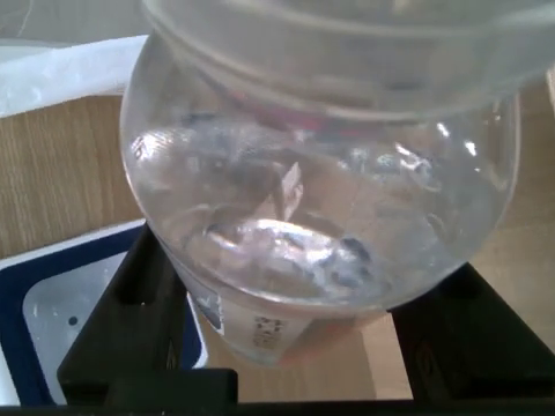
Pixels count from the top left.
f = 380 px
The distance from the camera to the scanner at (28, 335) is 170 mm.
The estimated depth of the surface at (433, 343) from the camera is 82 mm.
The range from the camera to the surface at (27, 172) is 233 mm.
